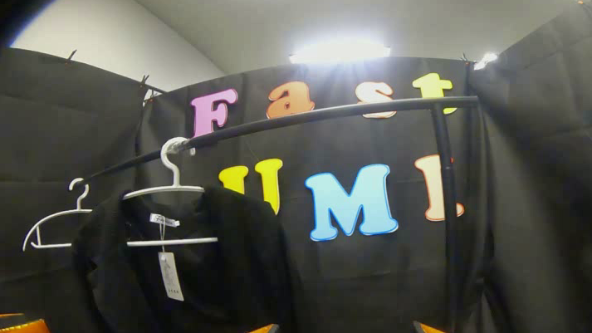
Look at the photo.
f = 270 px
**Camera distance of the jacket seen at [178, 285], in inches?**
13.8 inches.

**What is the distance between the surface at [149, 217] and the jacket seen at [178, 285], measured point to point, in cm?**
13.2 centimetres.

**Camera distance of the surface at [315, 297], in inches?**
34.2 inches.

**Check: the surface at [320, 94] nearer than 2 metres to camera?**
Yes.

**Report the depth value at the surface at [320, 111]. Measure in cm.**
34.3 centimetres.

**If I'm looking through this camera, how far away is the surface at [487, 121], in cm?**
92.3 centimetres.

